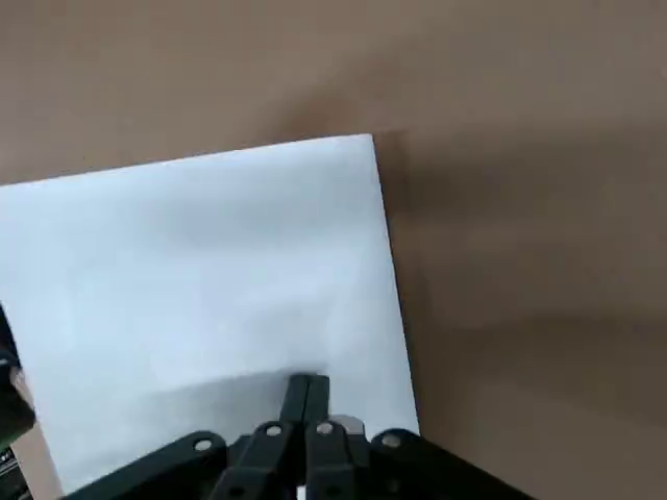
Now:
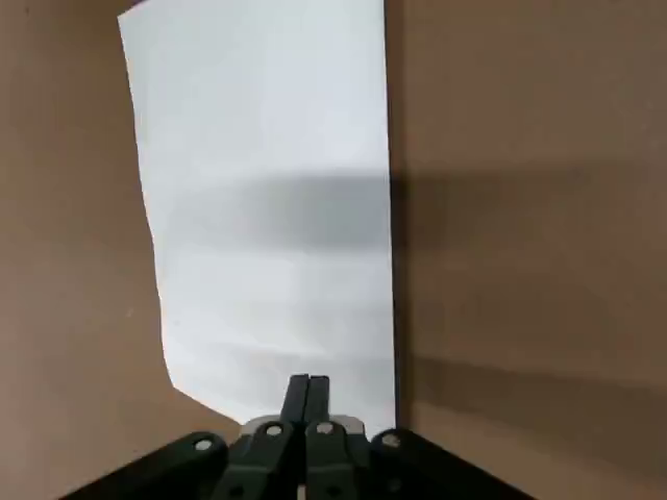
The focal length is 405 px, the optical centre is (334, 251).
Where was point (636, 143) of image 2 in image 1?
[590, 308]
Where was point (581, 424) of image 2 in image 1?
out of view
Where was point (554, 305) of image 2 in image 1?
[547, 427]
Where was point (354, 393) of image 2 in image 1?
hidden
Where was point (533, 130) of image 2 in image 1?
[507, 292]
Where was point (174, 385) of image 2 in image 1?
hidden
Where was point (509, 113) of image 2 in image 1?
[486, 277]
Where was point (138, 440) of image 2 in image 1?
out of view
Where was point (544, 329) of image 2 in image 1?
[542, 445]
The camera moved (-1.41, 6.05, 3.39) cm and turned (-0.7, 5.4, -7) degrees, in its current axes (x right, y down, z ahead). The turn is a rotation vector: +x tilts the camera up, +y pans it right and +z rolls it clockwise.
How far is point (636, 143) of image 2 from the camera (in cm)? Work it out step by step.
Match in image 1: (590, 308)
Lens distortion: small
Corrected for the turn = (590, 308) rotated by (0.7, -5.4, 7) degrees = (531, 327)
Disparity in y = 327 - 143 = 184 px
Pixels from centre = 327 - 251 = 76 px
Depth = (focal length * move down - pixels from centre * move ahead) / disparity = (405 * 6.05 - 76 * 3.39) / 184 = (2450.25 - 257.64) / 184 = 2192.61 / 184 = 11.9 cm
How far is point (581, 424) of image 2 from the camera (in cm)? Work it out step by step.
Match in image 1: out of view, so can't triangulate
Depth ≈ 14.2 cm
